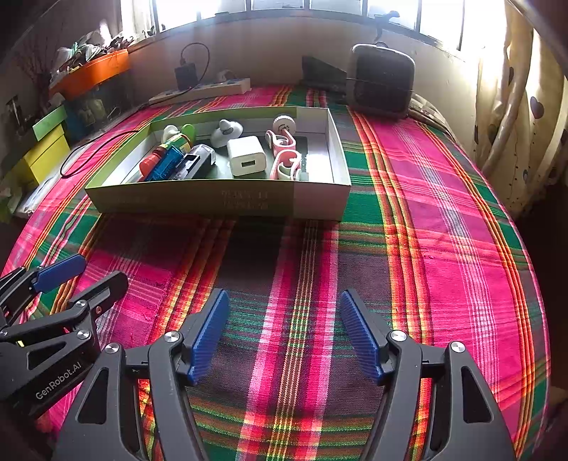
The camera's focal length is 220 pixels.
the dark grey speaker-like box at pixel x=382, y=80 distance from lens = 10.3 inches
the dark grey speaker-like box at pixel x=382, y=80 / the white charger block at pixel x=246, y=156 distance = 11.1 inches
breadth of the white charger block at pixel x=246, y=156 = 1.2 inches
